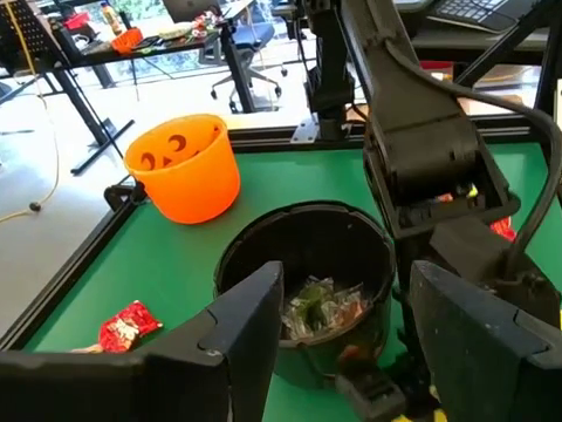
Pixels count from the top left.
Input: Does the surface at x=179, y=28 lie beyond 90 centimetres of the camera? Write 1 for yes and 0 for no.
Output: 1
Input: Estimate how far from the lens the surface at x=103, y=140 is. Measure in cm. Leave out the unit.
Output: 310.6
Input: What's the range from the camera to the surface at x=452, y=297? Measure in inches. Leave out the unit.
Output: 3.0
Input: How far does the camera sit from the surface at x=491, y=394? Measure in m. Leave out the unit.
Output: 0.062
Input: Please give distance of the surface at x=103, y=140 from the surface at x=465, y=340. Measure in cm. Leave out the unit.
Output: 341.5
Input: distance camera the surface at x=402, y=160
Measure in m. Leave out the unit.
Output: 0.242
